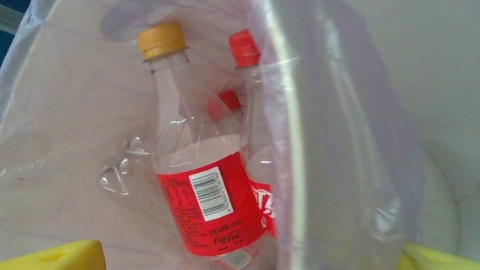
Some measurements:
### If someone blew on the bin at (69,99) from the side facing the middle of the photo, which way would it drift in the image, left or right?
left

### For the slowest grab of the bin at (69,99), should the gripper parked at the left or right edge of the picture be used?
right

